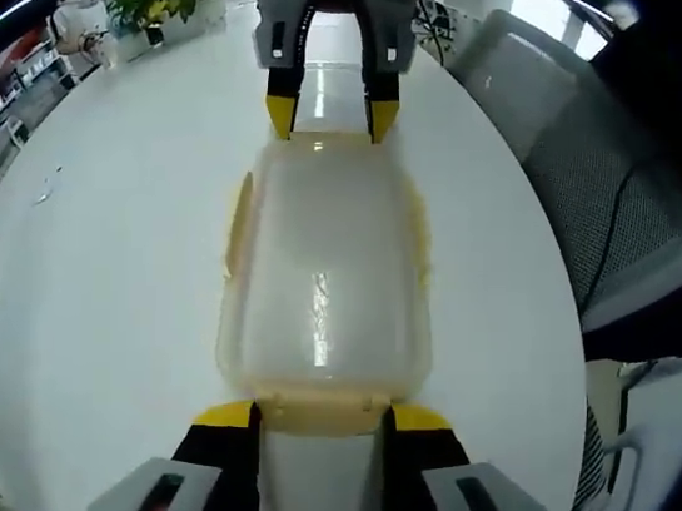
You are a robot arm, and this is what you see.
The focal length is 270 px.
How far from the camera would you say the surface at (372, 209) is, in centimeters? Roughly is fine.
Its depth is about 18 cm.
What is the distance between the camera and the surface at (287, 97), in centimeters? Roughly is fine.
About 16 cm.
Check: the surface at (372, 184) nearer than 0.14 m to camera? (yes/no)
No.
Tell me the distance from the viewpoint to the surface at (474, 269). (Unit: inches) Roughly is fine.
I'd say 6 in.
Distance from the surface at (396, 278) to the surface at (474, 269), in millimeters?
Around 59 mm.
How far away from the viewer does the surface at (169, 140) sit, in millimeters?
212 mm or so.
